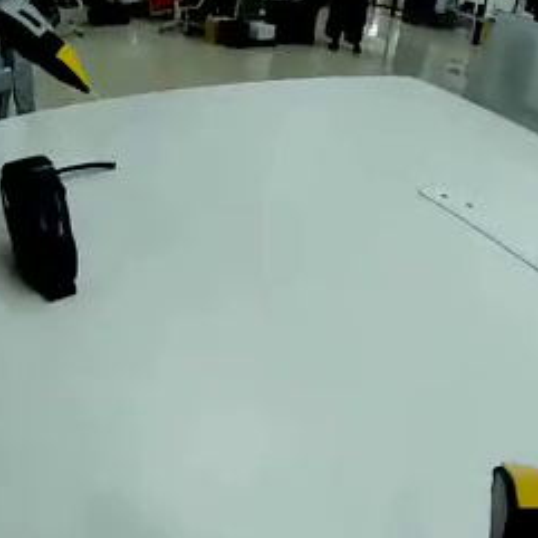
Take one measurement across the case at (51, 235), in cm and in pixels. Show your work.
True size ≈ 9.7 cm
Edge pixels: (45, 297), (58, 168)
Size in the image = √((58 − 45)² + (297 − 168)²) = 130 px
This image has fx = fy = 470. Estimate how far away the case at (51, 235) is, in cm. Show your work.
Depth = focal length × true size / size in the image = 470 × 9.7 / 130 = 35.1 cm
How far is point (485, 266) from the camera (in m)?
0.42
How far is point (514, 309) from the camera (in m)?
0.37
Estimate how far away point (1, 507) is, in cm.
20.1
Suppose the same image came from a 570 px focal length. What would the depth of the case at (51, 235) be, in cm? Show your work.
Depth = focal length × true size / size in the image = 570 × 9.7 / 130 = 42.5 cm
